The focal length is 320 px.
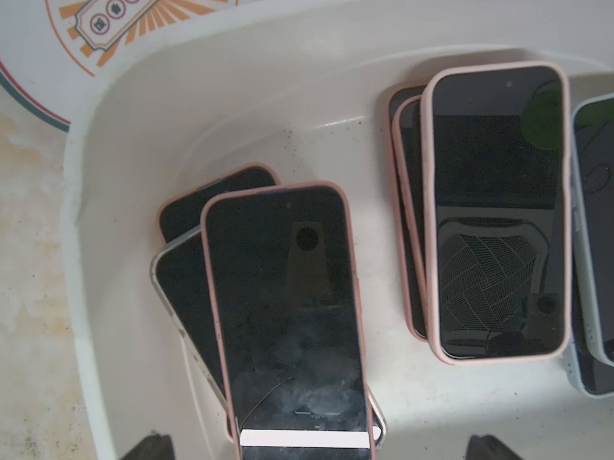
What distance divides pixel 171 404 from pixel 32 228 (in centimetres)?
14.6

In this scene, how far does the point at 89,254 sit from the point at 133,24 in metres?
0.152

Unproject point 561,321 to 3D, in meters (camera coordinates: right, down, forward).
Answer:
(0.140, 0.047, 0.171)

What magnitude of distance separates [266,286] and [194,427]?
11.2cm

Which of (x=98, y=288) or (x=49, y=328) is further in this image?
(x=49, y=328)

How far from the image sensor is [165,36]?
14.1cm

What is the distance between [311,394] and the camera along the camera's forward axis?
0.500 feet

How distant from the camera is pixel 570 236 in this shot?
0.565 feet

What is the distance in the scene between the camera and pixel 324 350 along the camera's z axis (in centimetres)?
15.3

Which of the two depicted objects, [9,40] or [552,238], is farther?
[9,40]

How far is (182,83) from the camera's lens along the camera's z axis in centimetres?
16.2

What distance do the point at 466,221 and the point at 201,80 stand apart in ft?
0.495

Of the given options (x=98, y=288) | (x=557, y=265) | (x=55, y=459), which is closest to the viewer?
(x=98, y=288)

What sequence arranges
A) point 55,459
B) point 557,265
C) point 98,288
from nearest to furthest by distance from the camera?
point 98,288, point 557,265, point 55,459

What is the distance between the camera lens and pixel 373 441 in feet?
0.502

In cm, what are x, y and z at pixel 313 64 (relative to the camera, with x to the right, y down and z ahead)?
(0.4, -7.9, 17.4)

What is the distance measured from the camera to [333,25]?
0.155m

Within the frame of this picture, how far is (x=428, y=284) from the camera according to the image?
175 mm

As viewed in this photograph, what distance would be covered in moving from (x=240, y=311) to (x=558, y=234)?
172 mm

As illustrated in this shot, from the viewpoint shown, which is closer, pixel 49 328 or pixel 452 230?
pixel 452 230

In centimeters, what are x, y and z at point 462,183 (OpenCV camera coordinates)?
(8.3, -2.2, 17.2)

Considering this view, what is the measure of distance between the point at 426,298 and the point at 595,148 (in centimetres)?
12.0

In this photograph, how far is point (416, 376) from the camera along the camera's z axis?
207 mm
